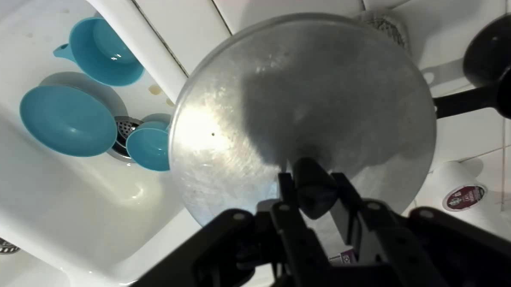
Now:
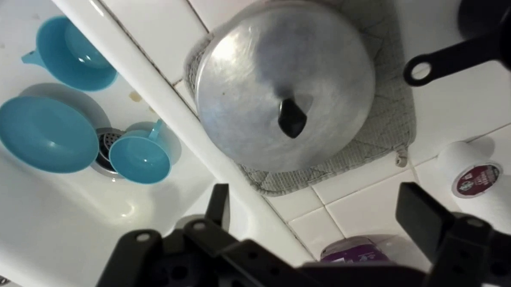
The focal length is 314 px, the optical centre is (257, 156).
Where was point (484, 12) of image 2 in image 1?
[487, 63]
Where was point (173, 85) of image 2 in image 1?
hidden
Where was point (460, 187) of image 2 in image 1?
[449, 203]
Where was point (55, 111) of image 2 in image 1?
[77, 100]
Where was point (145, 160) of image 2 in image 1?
[159, 149]
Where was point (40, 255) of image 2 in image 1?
[59, 232]
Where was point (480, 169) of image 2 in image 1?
[468, 189]
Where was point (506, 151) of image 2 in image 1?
[491, 171]
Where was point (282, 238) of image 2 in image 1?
hidden
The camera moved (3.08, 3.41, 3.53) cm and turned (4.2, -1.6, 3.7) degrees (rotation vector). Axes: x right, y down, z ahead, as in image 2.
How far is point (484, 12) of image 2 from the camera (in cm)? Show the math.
Match in image 1: (487, 63)
Lens distortion: small
With the camera's turn undone = (487, 63) rotated by (-4.2, 1.6, -3.7) degrees = (490, 71)
Shift in y = 71 − 12 = 59 px
Pixels from centre = 71 − 156 = -85 px
Depth = (focal length × move down − pixels from centre × move ahead) ÷ shift = (314 × 3.41 − (-85) × 3.53) ÷ 59 = (1070.74 − (-300.05)) ÷ 59 = 1370.79 ÷ 59 = 23.2 cm
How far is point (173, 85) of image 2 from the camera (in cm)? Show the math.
Match in image 1: hidden, so can't triangulate
Depth by eye ≈ 28.6 cm
